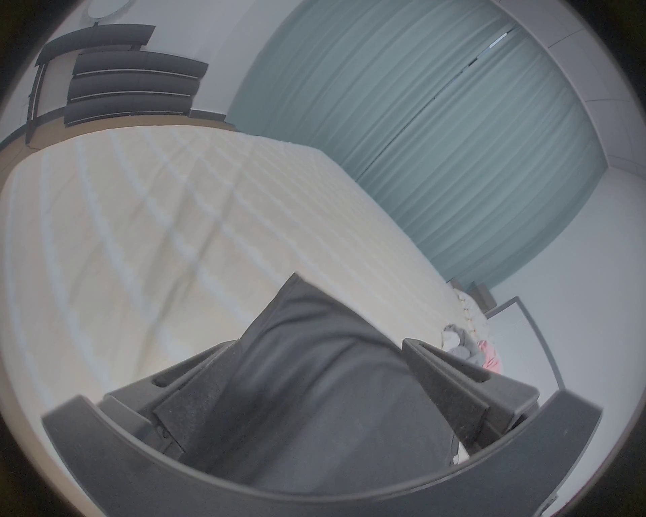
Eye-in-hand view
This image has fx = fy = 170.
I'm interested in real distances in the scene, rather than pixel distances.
<question>What distance separates point (x=338, y=111) from point (x=434, y=328)?</question>
<answer>Around 161.2 cm.</answer>
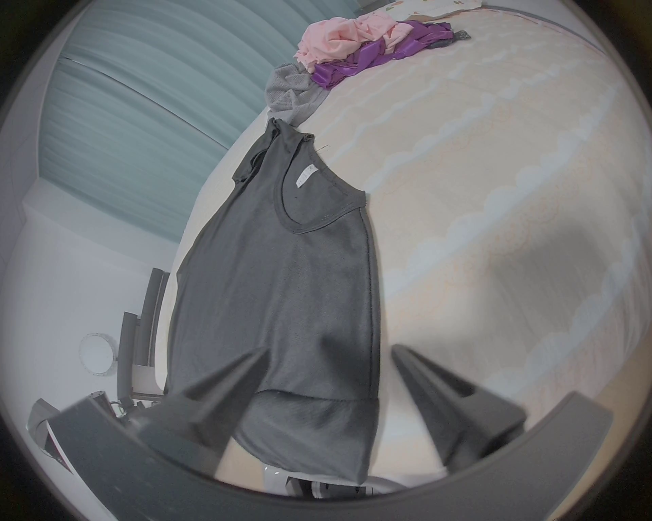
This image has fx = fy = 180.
<question>What distance separates point (x=290, y=356) from point (x=200, y=340)?</question>
<answer>Around 20.8 cm.</answer>
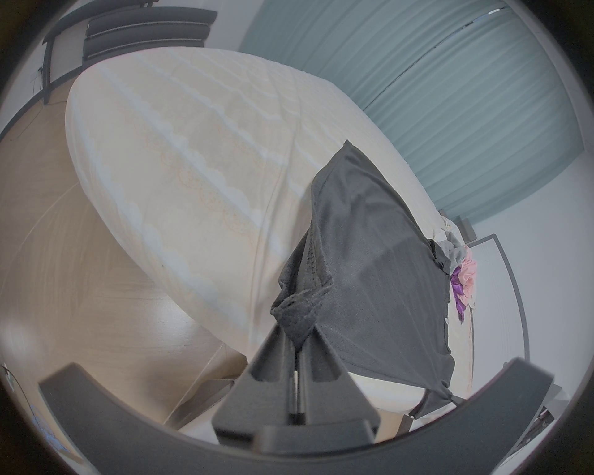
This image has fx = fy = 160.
<question>What distance separates point (x=190, y=150) from point (x=425, y=262)?</question>
<answer>Around 50.5 cm.</answer>
